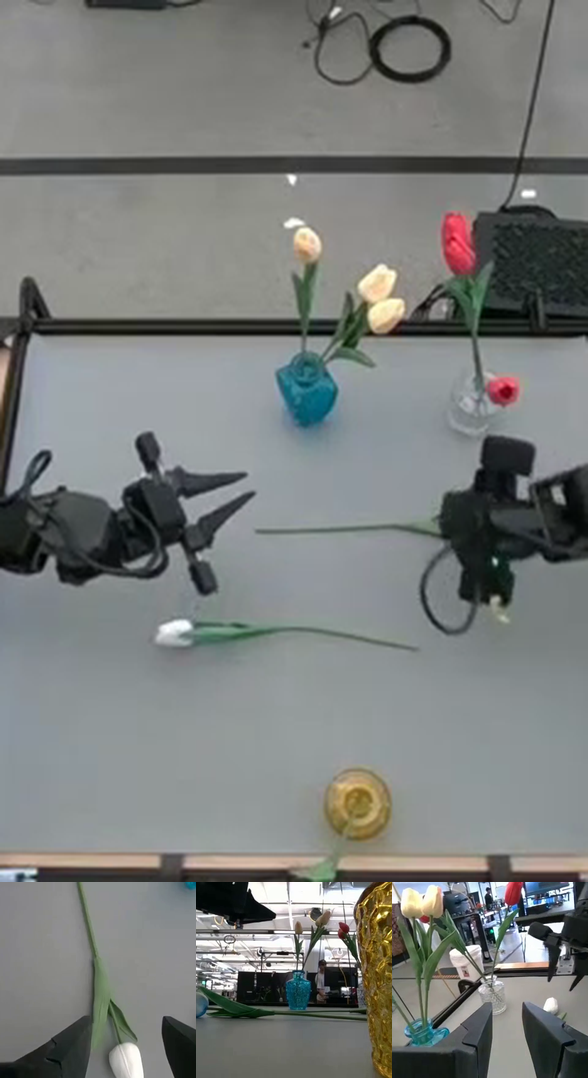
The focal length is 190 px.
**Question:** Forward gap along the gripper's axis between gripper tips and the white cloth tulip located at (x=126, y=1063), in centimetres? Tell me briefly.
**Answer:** The white cloth tulip located at (x=126, y=1063): 5.5 cm.

